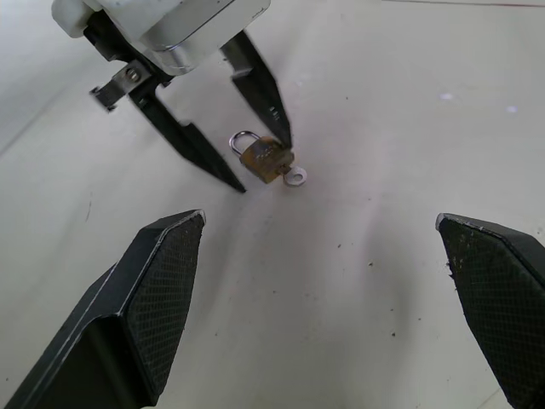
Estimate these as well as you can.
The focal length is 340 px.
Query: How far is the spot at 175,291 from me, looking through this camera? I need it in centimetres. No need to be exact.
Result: 8 cm
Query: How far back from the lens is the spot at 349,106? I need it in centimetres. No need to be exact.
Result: 20 cm
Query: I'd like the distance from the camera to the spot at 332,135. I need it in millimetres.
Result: 189 mm
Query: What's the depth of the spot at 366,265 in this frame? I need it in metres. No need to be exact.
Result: 0.15 m
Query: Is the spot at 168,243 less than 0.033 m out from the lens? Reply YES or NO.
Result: NO
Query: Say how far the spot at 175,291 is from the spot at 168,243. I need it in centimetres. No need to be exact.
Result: 1 cm
